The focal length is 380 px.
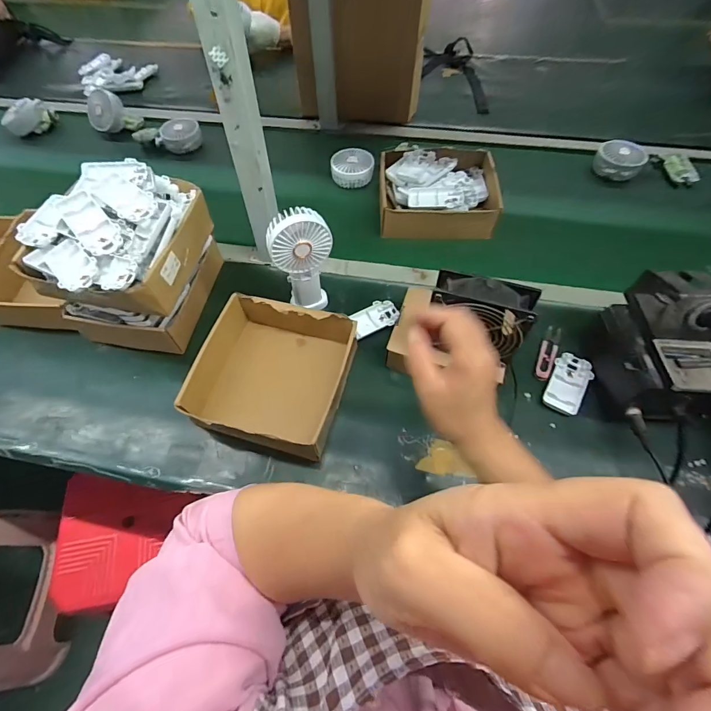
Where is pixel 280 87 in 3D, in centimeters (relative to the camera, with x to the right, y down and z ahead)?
(-25.7, -89.9, 128.5)

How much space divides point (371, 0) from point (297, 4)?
145mm

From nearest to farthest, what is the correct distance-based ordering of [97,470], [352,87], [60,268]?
[60,268] < [97,470] < [352,87]

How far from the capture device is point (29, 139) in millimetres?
952

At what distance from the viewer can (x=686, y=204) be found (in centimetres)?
88.5

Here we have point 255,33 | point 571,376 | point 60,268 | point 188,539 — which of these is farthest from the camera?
point 255,33

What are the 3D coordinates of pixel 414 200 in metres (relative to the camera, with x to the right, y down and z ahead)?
(0.103, -0.279, 0.705)

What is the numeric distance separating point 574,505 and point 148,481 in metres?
0.540

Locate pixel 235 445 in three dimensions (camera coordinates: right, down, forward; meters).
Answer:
(-0.173, 0.129, 0.534)

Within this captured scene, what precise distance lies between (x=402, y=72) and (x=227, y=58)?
567 millimetres

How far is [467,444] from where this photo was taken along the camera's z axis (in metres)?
0.339

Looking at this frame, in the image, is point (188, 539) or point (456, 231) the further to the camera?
point (456, 231)

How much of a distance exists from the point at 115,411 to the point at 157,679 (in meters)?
0.459

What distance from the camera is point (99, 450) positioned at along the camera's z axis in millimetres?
527

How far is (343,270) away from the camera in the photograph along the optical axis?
699 mm

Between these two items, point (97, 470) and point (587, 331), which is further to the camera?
point (587, 331)

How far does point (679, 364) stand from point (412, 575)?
20.34 inches

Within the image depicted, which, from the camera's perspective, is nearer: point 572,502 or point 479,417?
point 572,502

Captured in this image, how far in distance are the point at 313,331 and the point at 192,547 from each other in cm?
34.8

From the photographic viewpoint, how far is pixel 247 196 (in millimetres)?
567

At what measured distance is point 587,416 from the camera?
21.61 inches

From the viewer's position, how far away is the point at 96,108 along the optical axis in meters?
0.874

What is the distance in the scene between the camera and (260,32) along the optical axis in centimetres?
105.3
